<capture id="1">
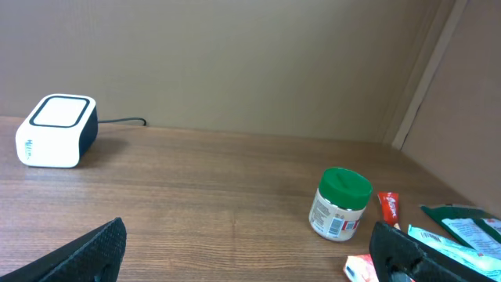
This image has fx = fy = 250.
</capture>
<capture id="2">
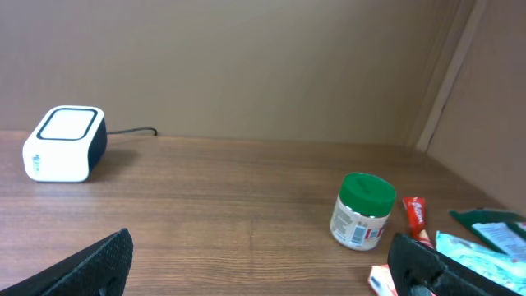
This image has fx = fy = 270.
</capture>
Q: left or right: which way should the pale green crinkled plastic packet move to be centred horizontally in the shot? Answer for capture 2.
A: left
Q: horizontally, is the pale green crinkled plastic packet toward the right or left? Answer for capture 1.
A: right
